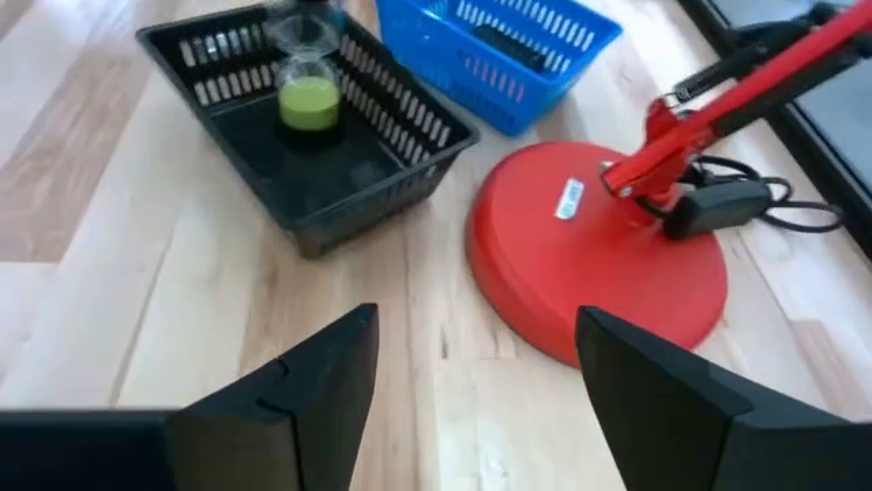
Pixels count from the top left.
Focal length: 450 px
How much left-right adjustment before the fingers are lined up with the green-filled hourglass @ x=309, y=100? [metres] Answer: left: 0.084
Estimate the camera's range to the green-filled hourglass @ x=309, y=100. [metres] Answer: 0.255
